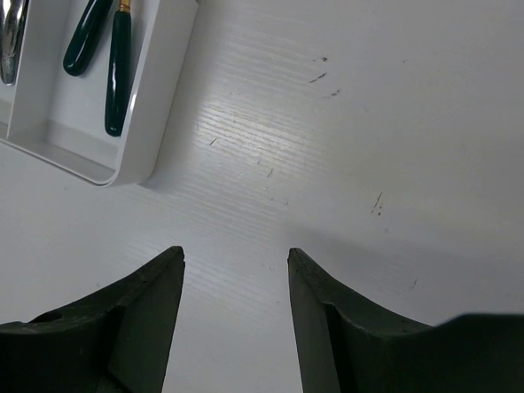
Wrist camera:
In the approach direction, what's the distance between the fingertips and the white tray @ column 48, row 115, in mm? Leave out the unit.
157
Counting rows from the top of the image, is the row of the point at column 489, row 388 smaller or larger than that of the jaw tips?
larger
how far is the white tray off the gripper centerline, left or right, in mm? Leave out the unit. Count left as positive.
158
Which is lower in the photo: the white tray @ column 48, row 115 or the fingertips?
the fingertips
